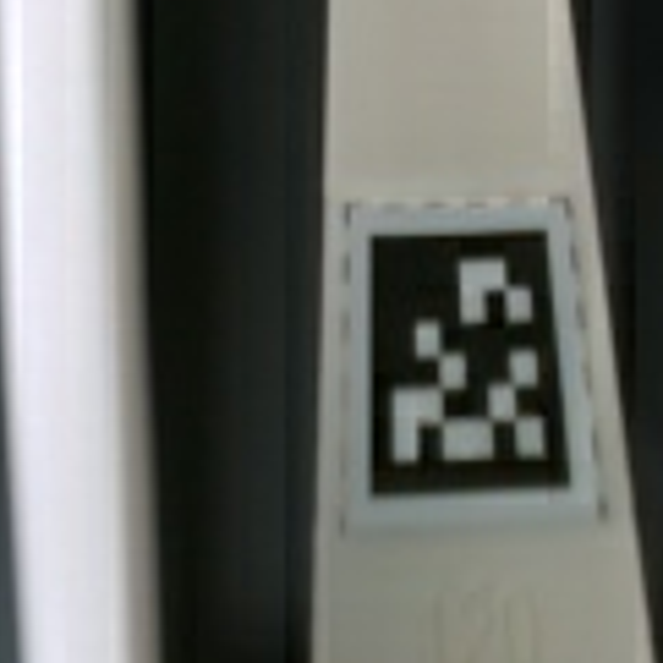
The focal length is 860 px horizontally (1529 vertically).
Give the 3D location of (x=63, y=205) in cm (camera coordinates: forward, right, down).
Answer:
(19.8, -5.8, -1.5)

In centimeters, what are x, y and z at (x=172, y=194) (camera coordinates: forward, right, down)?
(21.2, -3.7, -1.8)

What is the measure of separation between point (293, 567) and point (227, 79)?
0.069 metres

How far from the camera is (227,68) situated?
0.691ft

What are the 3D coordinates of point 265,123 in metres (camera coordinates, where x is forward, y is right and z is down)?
(0.212, -0.015, -0.028)

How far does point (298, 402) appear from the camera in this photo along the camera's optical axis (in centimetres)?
21.6

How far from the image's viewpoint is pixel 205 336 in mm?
215

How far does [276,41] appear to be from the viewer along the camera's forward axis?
210 mm

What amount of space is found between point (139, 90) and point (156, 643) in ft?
0.247

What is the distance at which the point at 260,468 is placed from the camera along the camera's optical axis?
0.218 meters

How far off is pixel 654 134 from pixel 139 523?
13.6 centimetres

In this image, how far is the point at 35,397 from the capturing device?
200 mm

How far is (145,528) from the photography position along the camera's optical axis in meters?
0.213

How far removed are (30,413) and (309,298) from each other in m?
0.064

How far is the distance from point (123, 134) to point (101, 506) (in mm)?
48

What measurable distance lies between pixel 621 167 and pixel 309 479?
9.0cm

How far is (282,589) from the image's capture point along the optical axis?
0.722ft

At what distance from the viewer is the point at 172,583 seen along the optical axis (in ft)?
0.721
